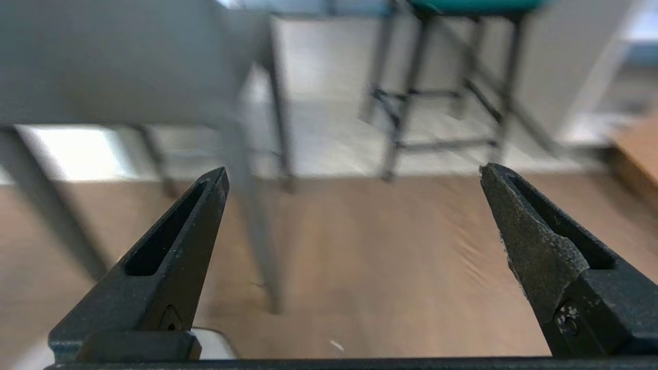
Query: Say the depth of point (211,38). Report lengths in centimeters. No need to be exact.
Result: 36 centimeters
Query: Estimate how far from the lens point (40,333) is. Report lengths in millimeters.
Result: 772 millimeters
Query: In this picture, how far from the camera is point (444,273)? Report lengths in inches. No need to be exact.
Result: 35 inches
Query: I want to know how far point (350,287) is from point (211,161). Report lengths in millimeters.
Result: 706 millimeters
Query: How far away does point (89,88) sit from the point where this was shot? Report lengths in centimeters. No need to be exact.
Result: 40 centimeters
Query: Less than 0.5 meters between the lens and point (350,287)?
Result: No
